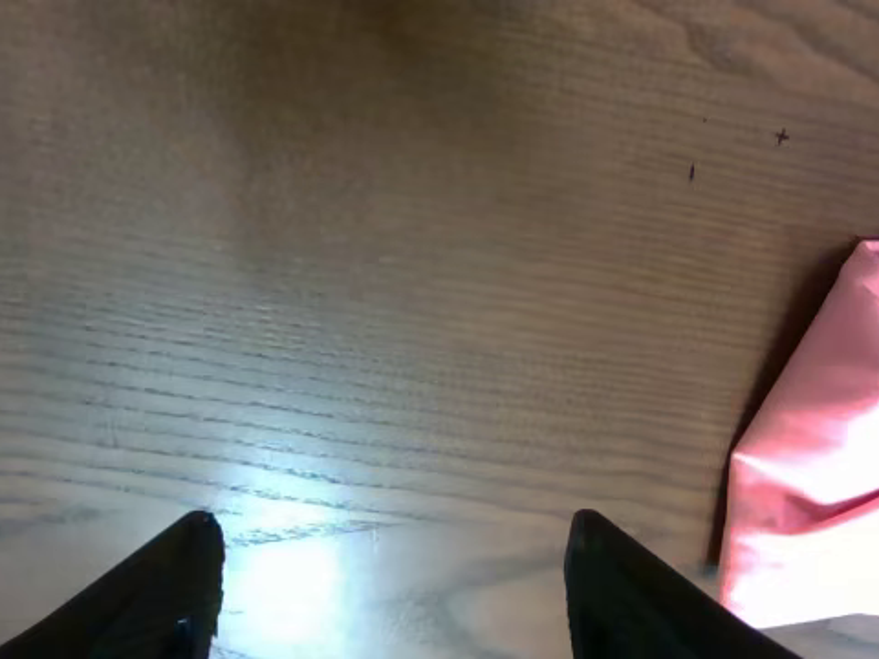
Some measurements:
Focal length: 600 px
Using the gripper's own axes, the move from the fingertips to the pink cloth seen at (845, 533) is 19.0 cm to the right, 10.8 cm down and 10.9 cm forward.
